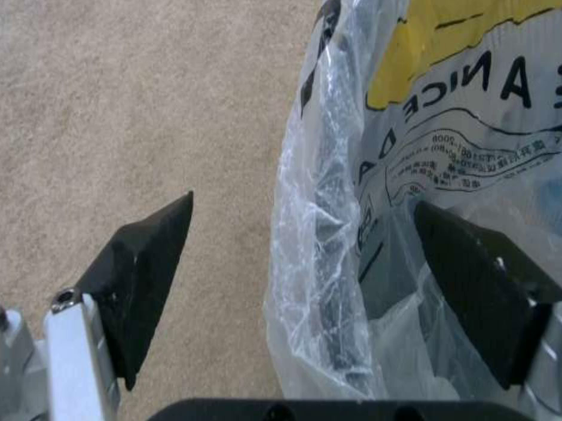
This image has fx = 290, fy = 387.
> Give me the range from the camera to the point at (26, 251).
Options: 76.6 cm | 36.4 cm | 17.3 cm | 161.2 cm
36.4 cm
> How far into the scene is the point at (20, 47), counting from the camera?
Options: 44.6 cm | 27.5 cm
44.6 cm
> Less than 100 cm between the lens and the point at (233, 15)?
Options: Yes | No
Yes
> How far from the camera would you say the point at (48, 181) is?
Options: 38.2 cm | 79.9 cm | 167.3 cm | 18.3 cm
38.2 cm
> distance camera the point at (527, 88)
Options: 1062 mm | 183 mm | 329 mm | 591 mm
183 mm
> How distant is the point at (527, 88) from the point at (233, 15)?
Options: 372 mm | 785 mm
372 mm
